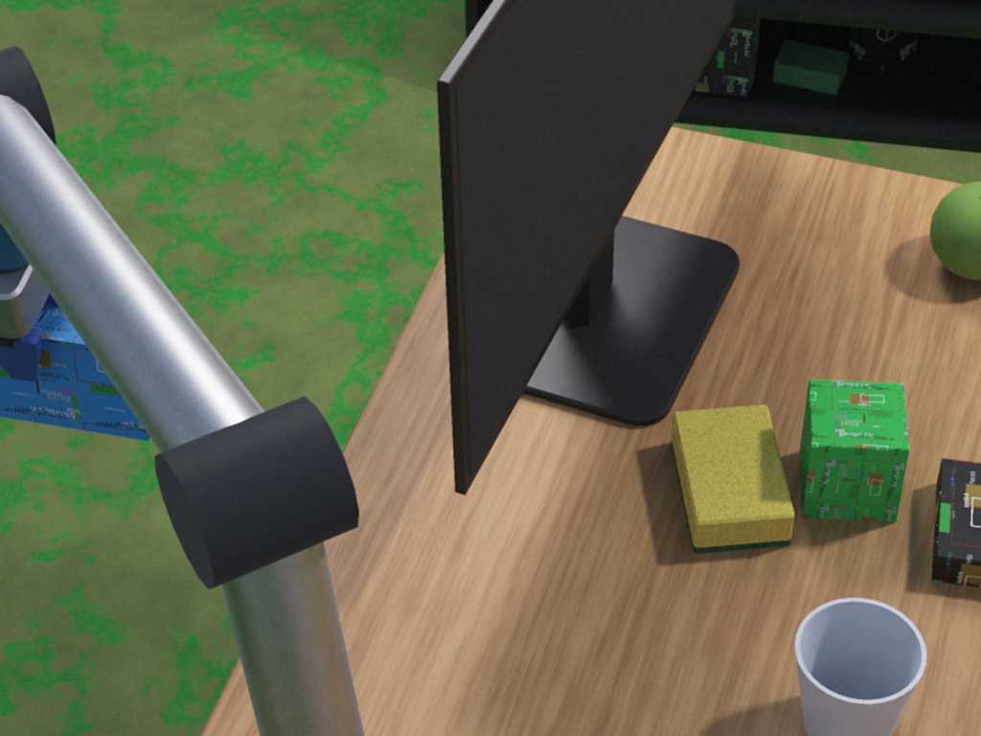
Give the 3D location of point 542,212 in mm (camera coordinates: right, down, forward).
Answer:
(36, -109, 1506)

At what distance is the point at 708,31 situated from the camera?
5.977 feet

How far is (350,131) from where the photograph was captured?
2945 millimetres

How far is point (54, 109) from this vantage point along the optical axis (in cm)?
298.8

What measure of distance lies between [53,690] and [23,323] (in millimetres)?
866

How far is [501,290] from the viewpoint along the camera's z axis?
57.69 inches

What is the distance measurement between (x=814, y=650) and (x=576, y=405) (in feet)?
1.039

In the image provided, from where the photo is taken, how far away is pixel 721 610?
1568mm

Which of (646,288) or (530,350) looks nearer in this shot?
(530,350)

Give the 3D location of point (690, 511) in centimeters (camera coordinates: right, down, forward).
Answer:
(14.8, 10.6, 160.2)

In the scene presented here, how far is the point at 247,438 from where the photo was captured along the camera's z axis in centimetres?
108.2

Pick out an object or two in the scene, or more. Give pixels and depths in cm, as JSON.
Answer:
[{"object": "sponge", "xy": [731, 479], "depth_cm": 160.7}, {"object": "monitor", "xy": [555, 205], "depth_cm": 153.1}]

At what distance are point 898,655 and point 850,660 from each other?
40 millimetres

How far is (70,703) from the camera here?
230.0 centimetres

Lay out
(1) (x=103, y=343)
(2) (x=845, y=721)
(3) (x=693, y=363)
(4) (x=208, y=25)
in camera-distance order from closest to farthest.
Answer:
(1) (x=103, y=343), (2) (x=845, y=721), (3) (x=693, y=363), (4) (x=208, y=25)

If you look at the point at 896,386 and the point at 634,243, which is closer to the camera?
the point at 896,386

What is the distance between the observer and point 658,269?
180.2 cm

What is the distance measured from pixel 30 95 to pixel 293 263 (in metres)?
1.335
